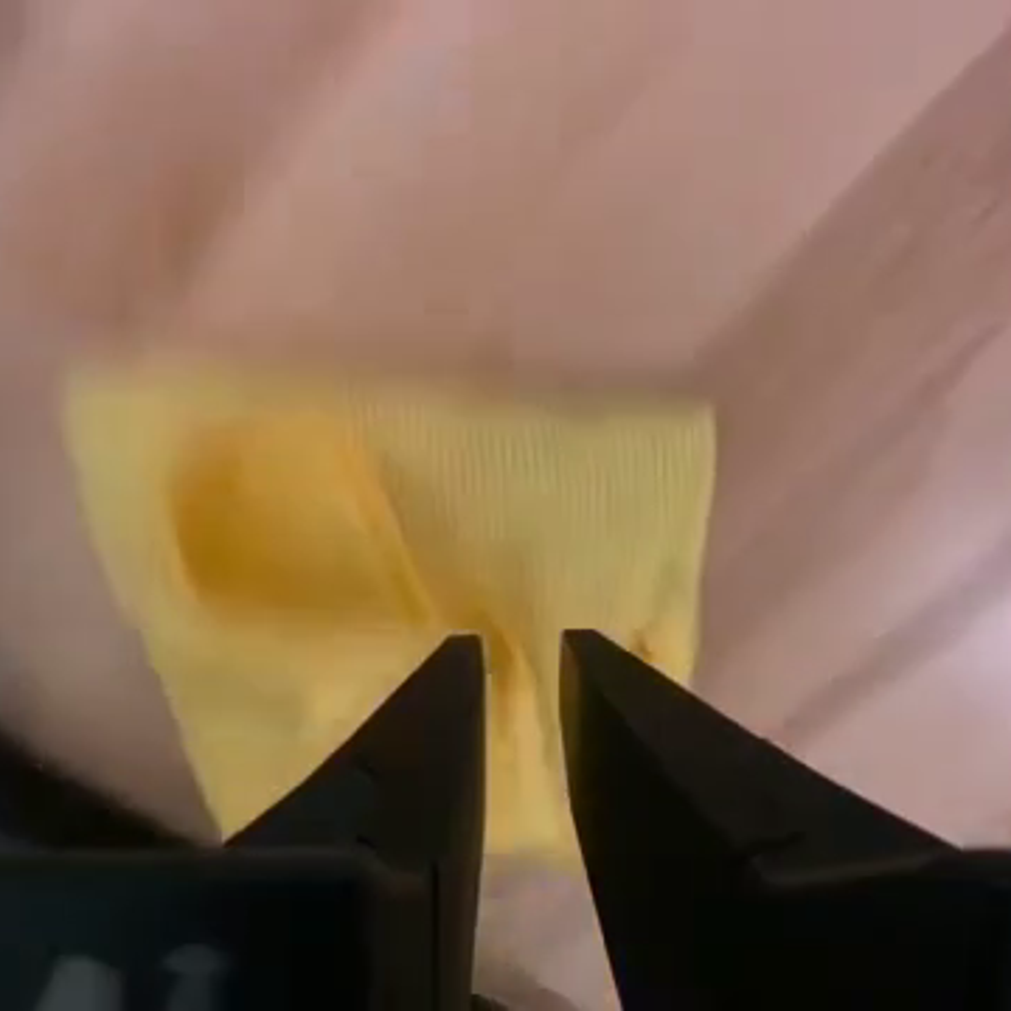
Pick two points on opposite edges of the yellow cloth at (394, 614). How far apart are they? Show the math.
True size ≈ 13.5 cm
Edges: (117, 592), (694, 639)
Apparent size = √((694 − 117)² + (639 − 592)²) = 579 px
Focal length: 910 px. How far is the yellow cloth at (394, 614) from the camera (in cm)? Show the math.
Distance = focal length × true size / apparent size = 910 × 13.5 / 579 = 21.2 cm
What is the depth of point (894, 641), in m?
0.230
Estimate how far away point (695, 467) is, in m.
0.203
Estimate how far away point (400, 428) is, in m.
0.191
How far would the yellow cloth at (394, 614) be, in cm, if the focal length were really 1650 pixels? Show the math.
Distance = focal length × true size / apparent size = 1650 × 13.5 / 579 = 38.5 cm
